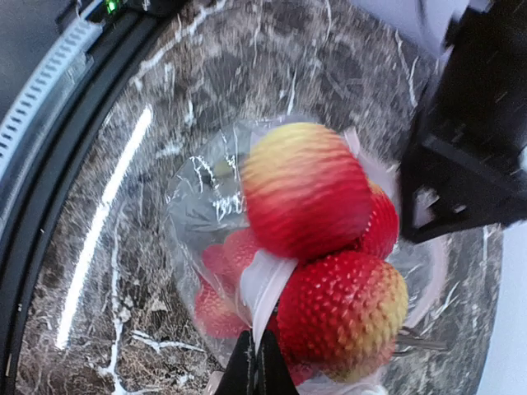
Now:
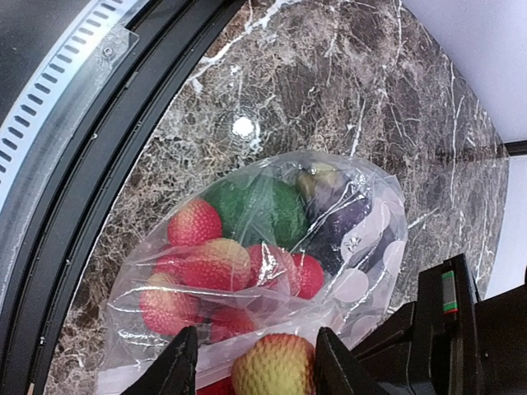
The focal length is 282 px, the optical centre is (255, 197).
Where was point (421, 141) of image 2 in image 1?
[369, 100]
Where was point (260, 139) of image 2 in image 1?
[193, 115]
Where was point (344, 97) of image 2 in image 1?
[273, 72]
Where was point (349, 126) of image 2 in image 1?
[281, 94]
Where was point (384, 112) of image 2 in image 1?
[319, 79]
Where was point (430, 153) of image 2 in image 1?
[383, 109]
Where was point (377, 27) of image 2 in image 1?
[303, 14]
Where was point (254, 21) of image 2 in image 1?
[183, 31]
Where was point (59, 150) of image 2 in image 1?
[38, 144]
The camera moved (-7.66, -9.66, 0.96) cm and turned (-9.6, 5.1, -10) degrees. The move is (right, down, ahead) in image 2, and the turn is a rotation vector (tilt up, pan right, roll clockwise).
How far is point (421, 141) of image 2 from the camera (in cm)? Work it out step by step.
Same point in image 1: (369, 100)
Lens distortion: too large to triangulate
Estimated depth: about 35.6 cm
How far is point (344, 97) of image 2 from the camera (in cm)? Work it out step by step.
Same point in image 1: (273, 72)
Lens distortion: too large to triangulate
Estimated depth: about 30.0 cm
